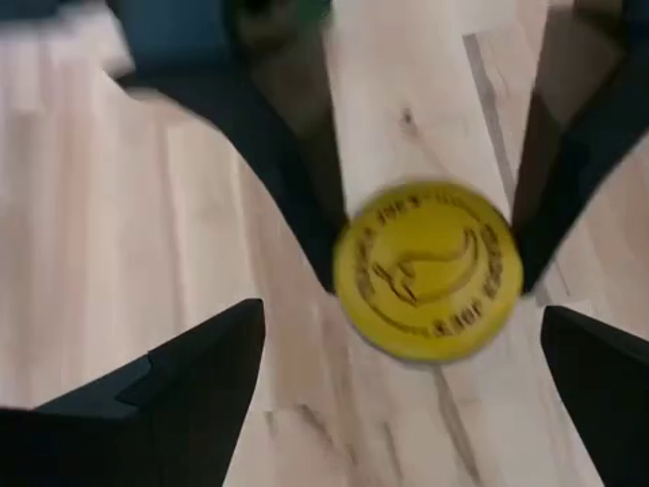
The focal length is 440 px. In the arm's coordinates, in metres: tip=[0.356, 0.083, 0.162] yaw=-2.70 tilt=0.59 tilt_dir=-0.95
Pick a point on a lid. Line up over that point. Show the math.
Lid: pixel (426, 256)
Where the gripper would land: (406, 321)
Error right in the image ≈ 0.005 m
Error up in the image ≈ 0.016 m
Image right, in the arm's axes = (cos(yaw), sin(yaw)) = (cos(-2.70), sin(-2.70)) = (-0.904, -0.427)
Image up, in the arm's axes = (-sin(yaw), cos(yaw)) = (0.427, -0.904)
Move = error right × image right + error up × image up = 0.005 × (-0.904, -0.427) + 0.016 × (0.427, -0.904) = (0.002, -0.017) m
Goal = tip + move = (0.356, 0.083) + (0.002, -0.017) = (0.358, 0.066) m
Length of the move = √(0.002² + (-0.017)²) = 0.017 m
Lined up before the move (within 0.02 m)? 0.017 < 0.02, so yes
